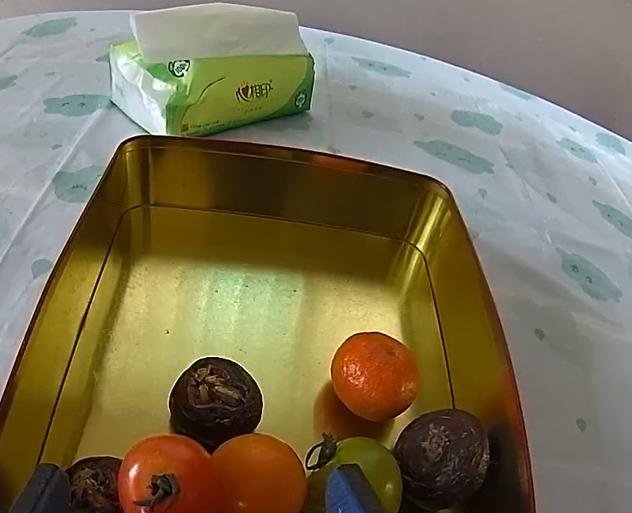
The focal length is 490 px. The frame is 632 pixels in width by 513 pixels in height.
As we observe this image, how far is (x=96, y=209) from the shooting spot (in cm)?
20.2

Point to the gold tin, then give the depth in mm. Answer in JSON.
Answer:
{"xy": [462, 251], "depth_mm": 232}

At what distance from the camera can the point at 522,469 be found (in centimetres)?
14.8

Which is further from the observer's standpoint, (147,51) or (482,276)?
(147,51)

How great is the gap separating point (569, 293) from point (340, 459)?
0.760ft

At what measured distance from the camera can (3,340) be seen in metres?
0.19

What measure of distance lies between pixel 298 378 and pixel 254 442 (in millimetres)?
64

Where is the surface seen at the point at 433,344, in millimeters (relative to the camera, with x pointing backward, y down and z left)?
(-242, 42, -61)

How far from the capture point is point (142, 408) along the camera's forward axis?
0.594 feet

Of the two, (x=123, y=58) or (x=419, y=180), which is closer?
(x=419, y=180)

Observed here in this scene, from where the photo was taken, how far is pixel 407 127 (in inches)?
16.50

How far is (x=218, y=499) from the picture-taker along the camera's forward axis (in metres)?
0.13

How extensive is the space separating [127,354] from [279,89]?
9.22 inches

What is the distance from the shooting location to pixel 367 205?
274mm

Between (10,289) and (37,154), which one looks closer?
(10,289)

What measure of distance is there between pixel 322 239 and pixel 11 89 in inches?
12.85

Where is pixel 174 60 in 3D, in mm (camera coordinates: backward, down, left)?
(-302, -135, 87)

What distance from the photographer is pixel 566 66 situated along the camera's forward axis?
77.3 cm
